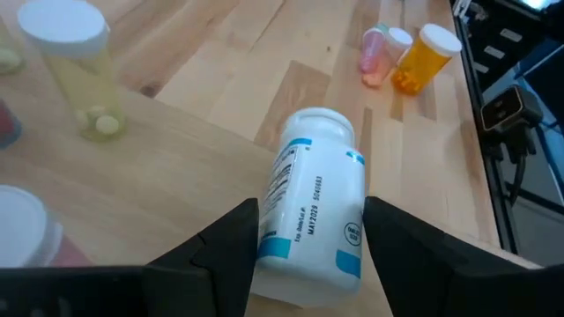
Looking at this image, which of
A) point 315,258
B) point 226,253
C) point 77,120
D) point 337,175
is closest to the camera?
point 226,253

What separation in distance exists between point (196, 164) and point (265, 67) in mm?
167

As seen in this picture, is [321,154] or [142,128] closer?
[321,154]

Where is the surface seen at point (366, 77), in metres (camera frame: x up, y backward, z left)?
(0.094, -0.320, -0.091)

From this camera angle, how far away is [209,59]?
10.79 inches

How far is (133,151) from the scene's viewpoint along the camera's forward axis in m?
0.152

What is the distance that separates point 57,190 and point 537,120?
396 mm

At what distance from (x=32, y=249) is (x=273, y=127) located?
0.198m

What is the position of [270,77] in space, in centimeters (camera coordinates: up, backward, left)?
(8.4, -28.5, 1.5)

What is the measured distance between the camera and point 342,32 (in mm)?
375

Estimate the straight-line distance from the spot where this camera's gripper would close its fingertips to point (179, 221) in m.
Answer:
0.069

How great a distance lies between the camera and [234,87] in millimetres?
263

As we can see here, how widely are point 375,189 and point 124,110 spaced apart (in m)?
0.195

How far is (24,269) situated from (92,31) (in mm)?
101

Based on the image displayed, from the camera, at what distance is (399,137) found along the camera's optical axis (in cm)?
28.9

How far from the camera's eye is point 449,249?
6.5cm

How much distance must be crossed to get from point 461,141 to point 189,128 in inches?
11.49

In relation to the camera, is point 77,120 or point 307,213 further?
point 77,120

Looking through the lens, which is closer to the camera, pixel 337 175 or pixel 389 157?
pixel 337 175

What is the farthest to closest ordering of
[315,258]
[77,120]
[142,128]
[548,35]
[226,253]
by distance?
[548,35] → [142,128] → [77,120] → [315,258] → [226,253]

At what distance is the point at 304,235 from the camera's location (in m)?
0.095

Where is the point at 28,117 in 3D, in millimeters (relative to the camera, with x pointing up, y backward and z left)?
(22, -145, 132)

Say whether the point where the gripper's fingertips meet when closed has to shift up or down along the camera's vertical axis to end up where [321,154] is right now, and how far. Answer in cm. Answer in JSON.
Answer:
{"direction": "up", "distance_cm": 2.2}

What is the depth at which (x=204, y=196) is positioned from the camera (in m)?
0.150

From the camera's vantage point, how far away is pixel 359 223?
106 millimetres

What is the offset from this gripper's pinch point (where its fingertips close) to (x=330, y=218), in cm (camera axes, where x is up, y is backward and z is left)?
(-0.1, 0.8, -0.6)

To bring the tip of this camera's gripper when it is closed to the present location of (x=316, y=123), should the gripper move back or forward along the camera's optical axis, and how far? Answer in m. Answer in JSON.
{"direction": "forward", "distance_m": 0.025}
